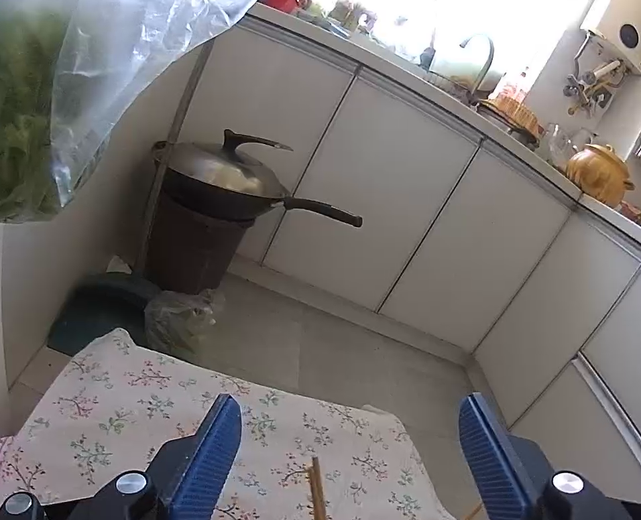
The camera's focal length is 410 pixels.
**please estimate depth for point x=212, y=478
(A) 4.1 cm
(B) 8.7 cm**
(B) 8.7 cm

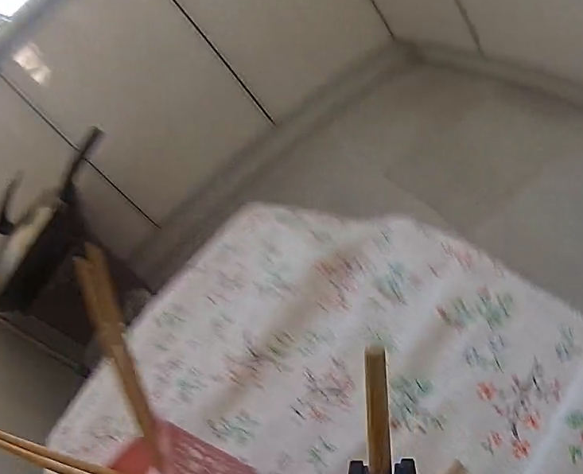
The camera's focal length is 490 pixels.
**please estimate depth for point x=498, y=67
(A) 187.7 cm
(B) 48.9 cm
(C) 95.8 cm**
(C) 95.8 cm

